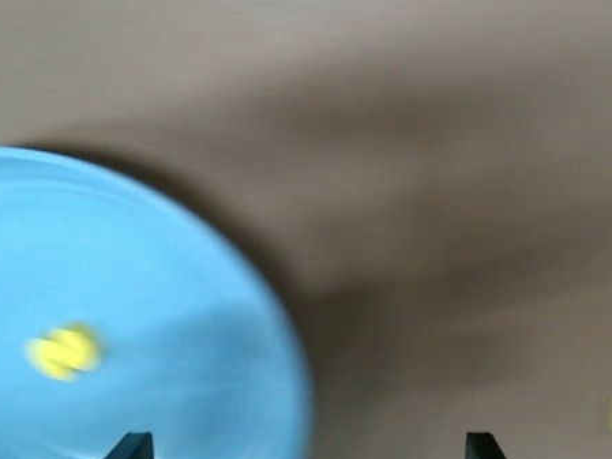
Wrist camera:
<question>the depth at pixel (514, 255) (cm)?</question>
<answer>19.9 cm</answer>
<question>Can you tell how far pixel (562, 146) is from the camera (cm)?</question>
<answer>18.4 cm</answer>
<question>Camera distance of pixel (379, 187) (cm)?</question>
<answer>19.5 cm</answer>
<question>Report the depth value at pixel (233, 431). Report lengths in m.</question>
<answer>0.226 m</answer>
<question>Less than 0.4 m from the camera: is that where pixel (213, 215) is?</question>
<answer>yes</answer>
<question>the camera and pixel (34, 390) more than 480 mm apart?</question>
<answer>no</answer>
